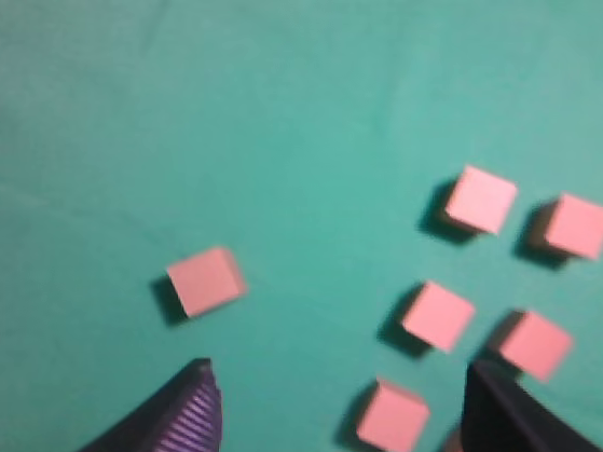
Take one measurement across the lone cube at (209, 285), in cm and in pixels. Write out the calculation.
True size ≈ 3.0 cm
Endpoints: (196, 255), (218, 305)
Apparent size = √((218 − 196)² + (305 − 255)²) = 55 px
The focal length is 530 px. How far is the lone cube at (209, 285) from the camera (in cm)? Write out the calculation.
Depth = focal length × true size ÷ apparent size = 530 × 3.0 ÷ 55 = 28.9 cm
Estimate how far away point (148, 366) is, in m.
0.315
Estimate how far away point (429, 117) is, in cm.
33.4
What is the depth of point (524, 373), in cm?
32.1
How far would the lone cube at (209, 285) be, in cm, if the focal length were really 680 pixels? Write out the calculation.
Depth = focal length × true size ÷ apparent size = 680 × 3.0 ÷ 55 = 37.1 cm
